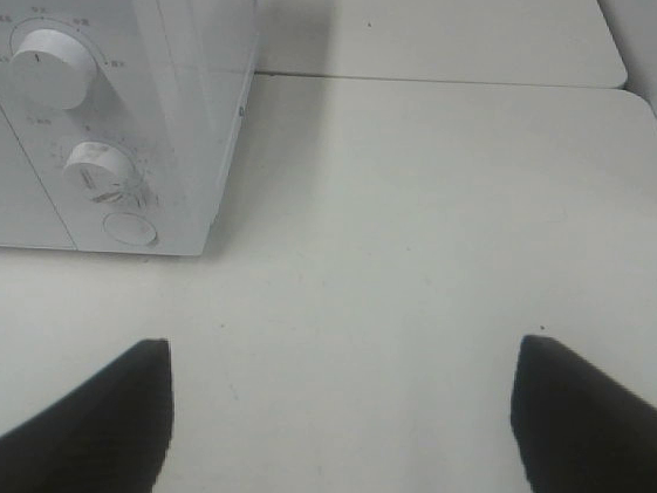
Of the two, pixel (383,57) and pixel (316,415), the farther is pixel (383,57).
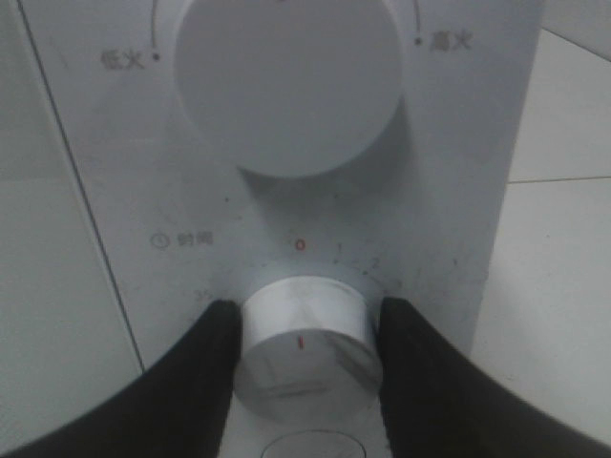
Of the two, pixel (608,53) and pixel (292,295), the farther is pixel (608,53).
